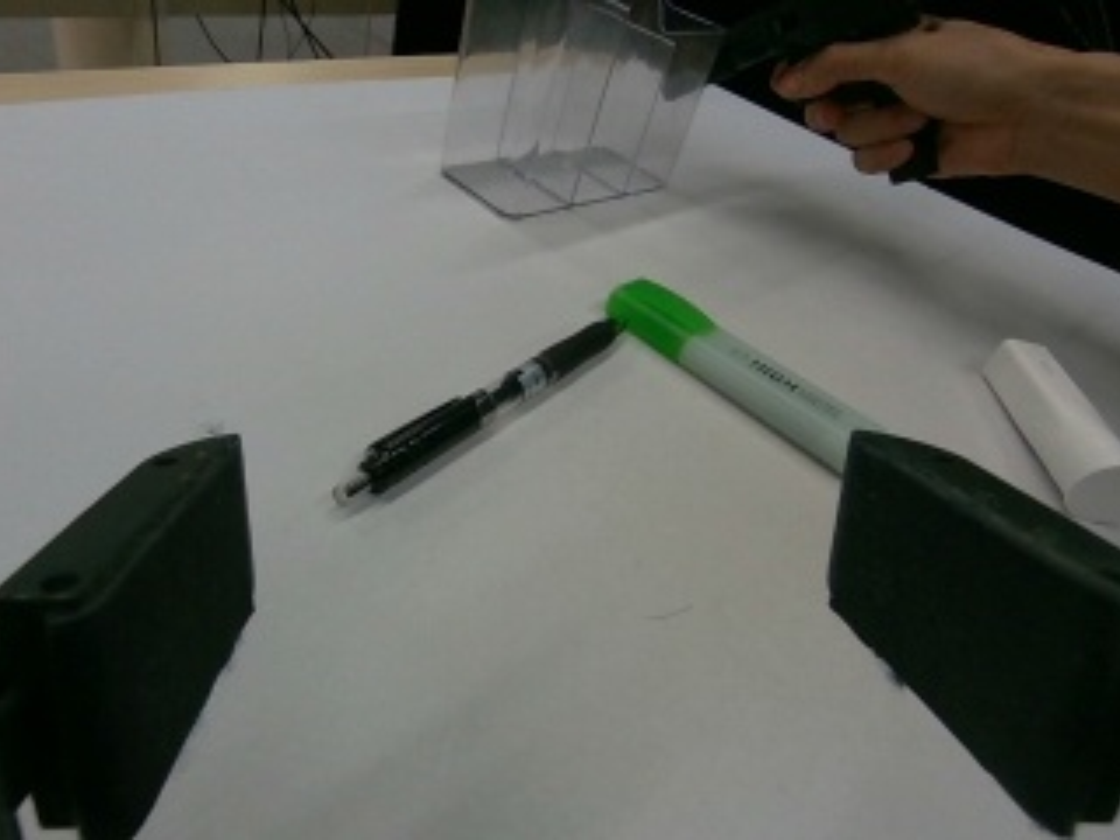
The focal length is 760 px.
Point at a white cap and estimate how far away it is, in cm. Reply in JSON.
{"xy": [1107, 484], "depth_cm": 26.4}
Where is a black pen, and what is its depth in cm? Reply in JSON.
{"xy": [439, 428], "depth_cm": 23.2}
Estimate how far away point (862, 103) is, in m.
0.38
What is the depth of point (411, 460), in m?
0.22
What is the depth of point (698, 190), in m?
0.45
